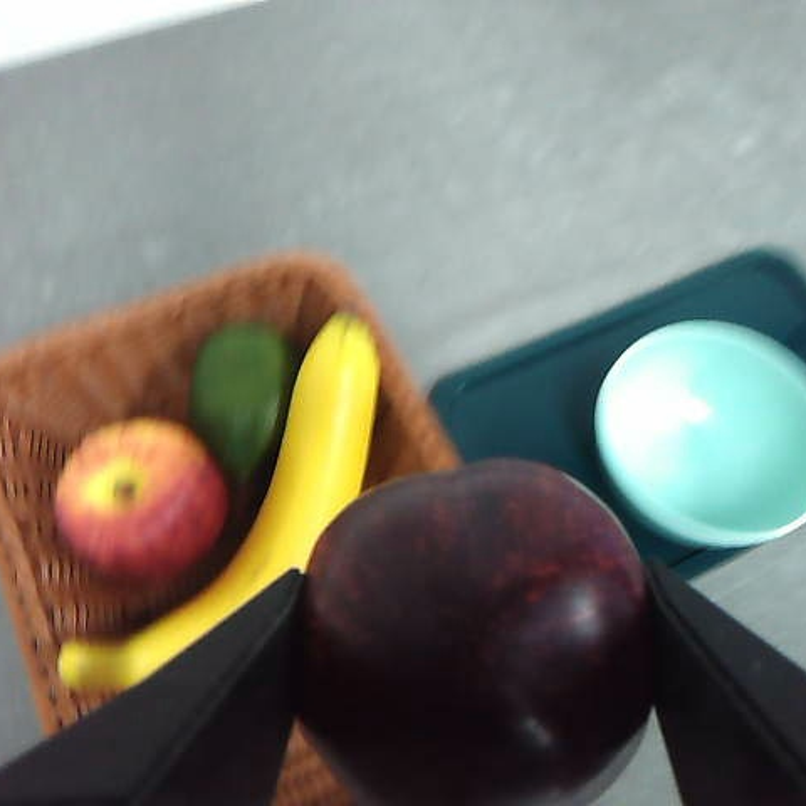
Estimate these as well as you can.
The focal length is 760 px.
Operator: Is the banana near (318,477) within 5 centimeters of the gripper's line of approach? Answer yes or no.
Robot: no
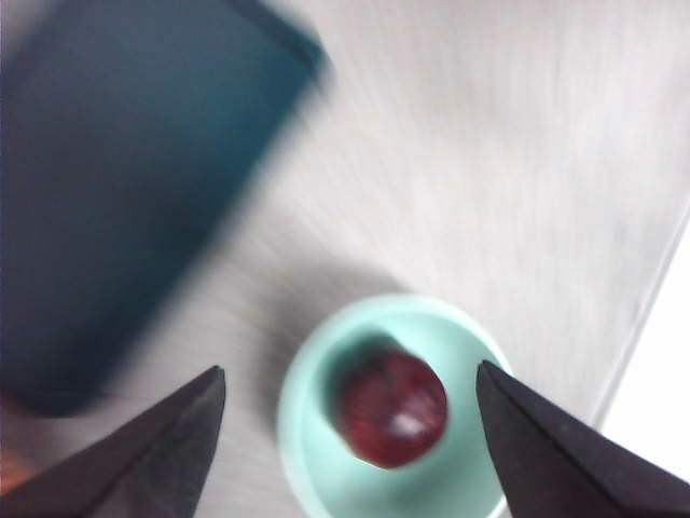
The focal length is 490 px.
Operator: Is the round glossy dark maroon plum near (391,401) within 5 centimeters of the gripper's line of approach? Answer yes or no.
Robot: no
